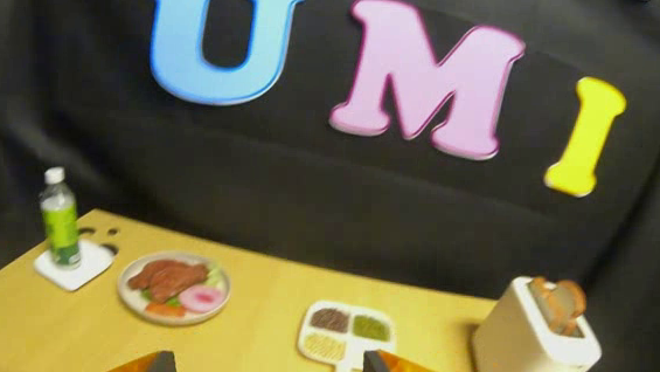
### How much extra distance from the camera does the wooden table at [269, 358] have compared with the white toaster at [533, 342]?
approximately 88 millimeters

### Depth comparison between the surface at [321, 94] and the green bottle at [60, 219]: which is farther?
the surface at [321, 94]

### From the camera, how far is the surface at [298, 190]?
approximately 814 millimeters

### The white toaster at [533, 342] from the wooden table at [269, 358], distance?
approximately 395 millimeters

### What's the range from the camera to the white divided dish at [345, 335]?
approximately 591 millimeters

